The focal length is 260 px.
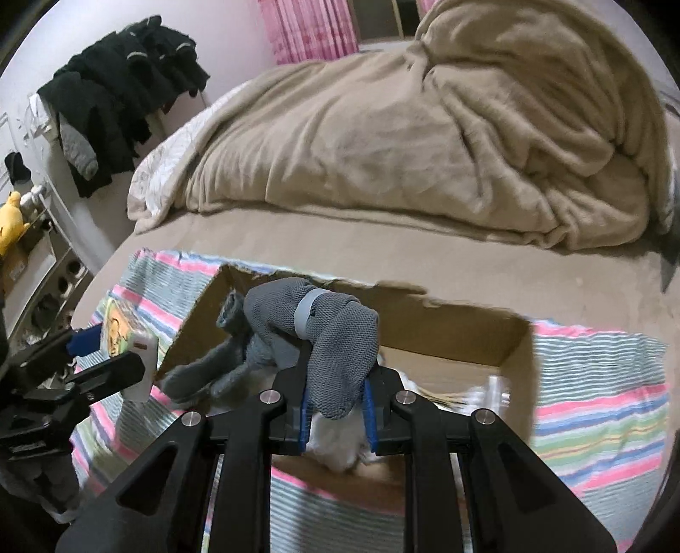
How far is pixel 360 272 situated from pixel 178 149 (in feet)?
1.88

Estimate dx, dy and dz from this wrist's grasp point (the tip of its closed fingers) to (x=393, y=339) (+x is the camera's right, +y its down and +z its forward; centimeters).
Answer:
(4.5, 1.2, 7.1)

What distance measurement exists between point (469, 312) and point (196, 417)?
0.16 meters

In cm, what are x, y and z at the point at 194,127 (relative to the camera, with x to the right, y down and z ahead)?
(-35.9, -38.1, 51.0)

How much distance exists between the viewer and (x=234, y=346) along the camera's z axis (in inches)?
6.26

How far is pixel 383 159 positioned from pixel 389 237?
10.5 cm

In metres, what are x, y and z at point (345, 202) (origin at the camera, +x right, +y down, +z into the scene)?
(0.014, -0.112, 0.378)

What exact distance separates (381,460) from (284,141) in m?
0.41

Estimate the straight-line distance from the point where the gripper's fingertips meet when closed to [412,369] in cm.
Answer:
9.6

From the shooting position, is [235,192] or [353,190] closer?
[353,190]

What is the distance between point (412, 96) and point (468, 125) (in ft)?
0.29

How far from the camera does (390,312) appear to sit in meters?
0.18

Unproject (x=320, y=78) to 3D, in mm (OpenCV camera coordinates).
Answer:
(-33, -426, 437)

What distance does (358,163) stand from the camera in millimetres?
327

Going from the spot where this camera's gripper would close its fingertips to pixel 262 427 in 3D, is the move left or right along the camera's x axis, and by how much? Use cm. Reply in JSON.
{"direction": "left", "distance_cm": 2.3}

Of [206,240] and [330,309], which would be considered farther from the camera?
[206,240]

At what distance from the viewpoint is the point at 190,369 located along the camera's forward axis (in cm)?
14.6

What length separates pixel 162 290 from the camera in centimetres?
33.6

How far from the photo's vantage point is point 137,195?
23.43 inches

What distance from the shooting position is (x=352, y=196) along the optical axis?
0.36m

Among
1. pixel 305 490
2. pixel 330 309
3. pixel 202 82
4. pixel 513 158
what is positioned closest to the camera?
pixel 330 309

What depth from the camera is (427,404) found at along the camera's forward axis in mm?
75

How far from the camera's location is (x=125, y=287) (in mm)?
304

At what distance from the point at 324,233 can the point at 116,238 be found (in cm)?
172.6

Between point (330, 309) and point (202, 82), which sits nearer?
point (330, 309)

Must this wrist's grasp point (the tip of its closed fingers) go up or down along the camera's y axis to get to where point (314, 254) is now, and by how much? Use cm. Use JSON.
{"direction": "up", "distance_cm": 6.9}

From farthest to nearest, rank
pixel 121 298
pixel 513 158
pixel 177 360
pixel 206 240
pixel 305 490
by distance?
1. pixel 206 240
2. pixel 121 298
3. pixel 513 158
4. pixel 177 360
5. pixel 305 490
